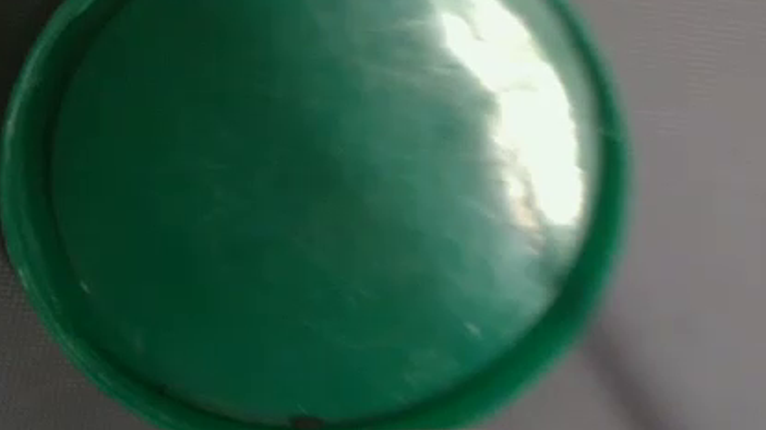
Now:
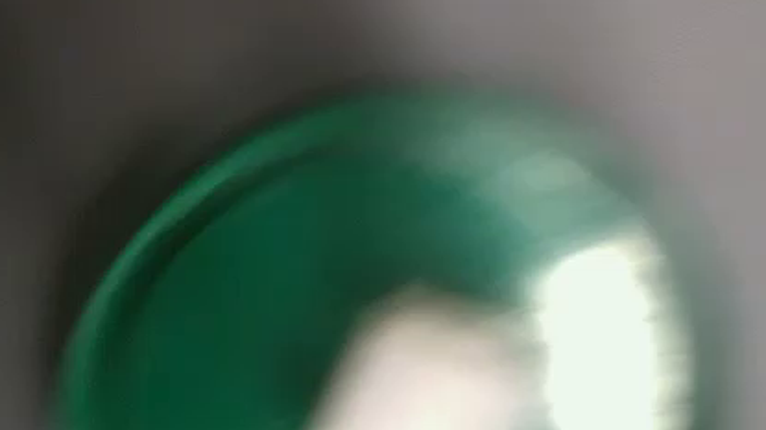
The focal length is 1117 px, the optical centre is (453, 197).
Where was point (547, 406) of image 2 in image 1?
[527, 156]
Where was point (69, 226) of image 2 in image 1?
out of view
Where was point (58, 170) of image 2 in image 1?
out of view
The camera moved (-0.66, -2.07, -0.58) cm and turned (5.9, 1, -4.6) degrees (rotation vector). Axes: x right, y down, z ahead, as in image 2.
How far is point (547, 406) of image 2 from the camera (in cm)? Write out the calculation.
Same point in image 1: (527, 156)
Lens distortion: small
With the camera's turn undone = (527, 156) rotated by (-5.9, -1, 4.6) degrees = (506, 276)
Shift in y = 276 − 406 = -130 px
Pixels from centre = 276 − 197 = 79 px
Depth = (focal length × move down − pixels from centre × move ahead) / shift = (1117 × (-2.07) − 79 × (-0.58)) / (-130) = (-2312.19 − (-45.82)) / (-130) = -2266.37 / (-130) = 17.4 cm
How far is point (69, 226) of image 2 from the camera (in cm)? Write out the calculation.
Same point in image 1: out of view, so can't triangulate
Depth by eye ≈ 15.7 cm
